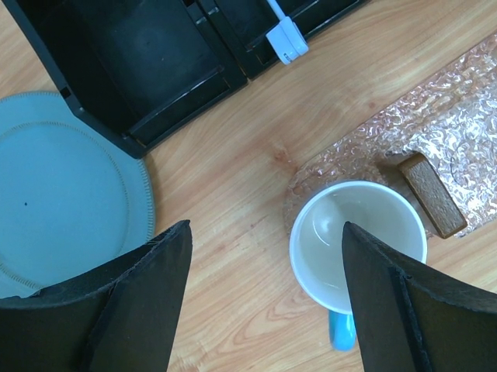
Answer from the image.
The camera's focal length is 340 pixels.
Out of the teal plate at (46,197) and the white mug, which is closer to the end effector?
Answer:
the white mug
